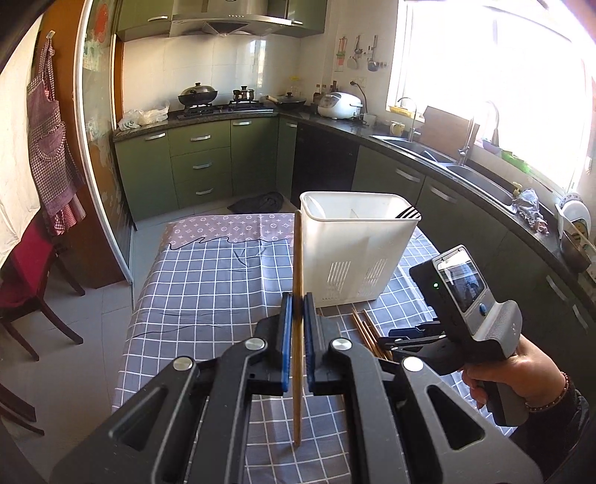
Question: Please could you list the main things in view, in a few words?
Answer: Table, checked cloth, white container, gripper, hand, cabinets, stove, pans, sink, window, apron, red chair

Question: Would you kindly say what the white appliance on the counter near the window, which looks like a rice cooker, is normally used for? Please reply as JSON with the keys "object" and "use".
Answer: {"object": "rice cooker", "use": "cooking rice"}

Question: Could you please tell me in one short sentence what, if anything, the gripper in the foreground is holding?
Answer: The gripper is holding a thin brown wooden stick that looks like a chopstick.

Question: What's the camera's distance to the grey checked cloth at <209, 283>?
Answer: ~347 mm

